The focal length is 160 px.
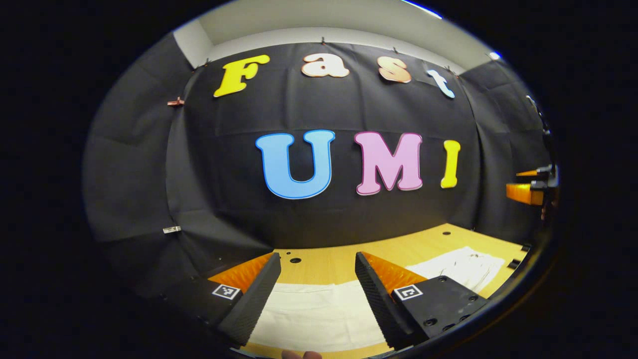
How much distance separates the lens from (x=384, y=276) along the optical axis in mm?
94

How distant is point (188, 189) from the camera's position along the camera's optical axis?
596 mm

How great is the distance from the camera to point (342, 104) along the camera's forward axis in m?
0.654

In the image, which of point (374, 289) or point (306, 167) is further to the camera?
point (306, 167)

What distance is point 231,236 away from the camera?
2.278ft

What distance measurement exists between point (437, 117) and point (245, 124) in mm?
1074

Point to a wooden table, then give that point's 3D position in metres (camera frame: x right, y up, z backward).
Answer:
(324,262), at (0.027, -0.421, -0.654)

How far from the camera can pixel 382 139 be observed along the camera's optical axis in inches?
26.98

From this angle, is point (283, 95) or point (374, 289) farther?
point (283, 95)

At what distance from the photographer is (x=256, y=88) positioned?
0.616 m

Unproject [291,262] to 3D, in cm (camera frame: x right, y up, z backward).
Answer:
(-13.2, -43.5, -66.7)

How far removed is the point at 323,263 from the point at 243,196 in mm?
502

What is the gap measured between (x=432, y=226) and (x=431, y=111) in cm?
80.9

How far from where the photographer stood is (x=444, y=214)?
0.786m

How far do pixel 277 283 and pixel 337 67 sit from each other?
1.168m

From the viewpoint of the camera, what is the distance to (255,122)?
62.8cm

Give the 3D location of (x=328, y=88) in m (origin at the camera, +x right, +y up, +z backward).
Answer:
(0.044, 0.514, -0.646)
